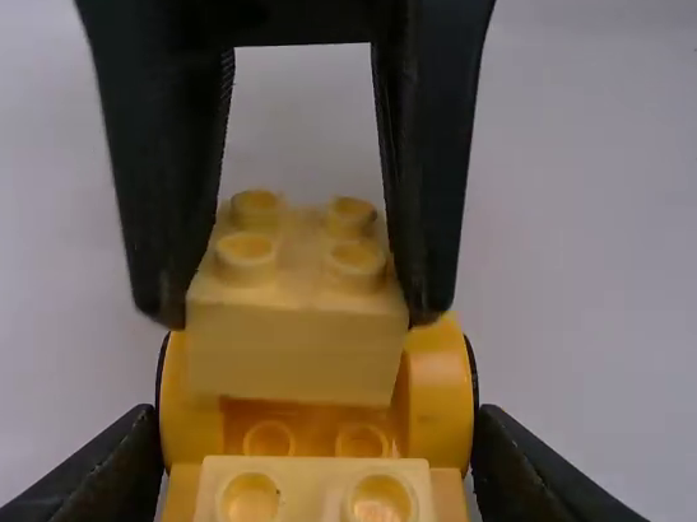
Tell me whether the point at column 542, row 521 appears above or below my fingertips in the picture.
Below.
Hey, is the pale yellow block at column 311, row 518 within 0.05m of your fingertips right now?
Yes.
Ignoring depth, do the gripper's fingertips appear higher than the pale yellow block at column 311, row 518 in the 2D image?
Yes.
